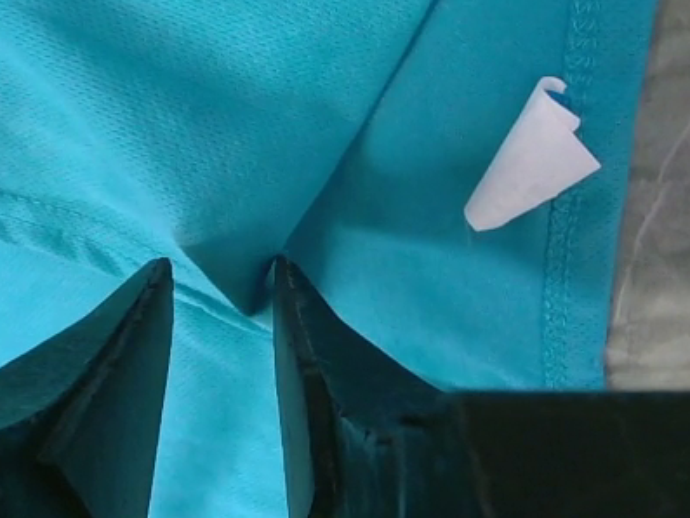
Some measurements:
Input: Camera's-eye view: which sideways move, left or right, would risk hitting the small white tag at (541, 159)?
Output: right
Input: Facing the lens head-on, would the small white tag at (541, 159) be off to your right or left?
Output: left
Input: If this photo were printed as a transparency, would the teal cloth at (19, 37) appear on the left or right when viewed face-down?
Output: right
